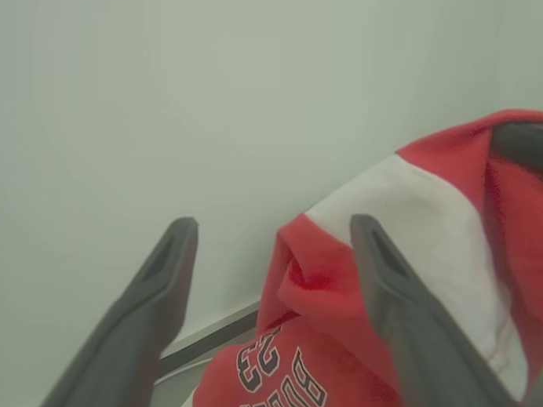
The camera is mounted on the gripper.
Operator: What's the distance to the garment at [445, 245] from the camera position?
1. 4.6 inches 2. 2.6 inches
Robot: 1
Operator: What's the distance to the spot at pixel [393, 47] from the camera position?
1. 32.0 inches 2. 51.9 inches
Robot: 1
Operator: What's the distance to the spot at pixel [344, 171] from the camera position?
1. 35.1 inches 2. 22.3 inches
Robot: 1
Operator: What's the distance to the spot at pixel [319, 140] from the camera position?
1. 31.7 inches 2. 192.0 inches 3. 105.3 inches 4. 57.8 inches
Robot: 1
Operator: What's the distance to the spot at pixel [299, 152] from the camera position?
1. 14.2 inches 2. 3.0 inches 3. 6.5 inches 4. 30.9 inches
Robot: 4
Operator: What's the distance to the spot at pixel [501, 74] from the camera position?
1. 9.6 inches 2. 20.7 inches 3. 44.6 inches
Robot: 3
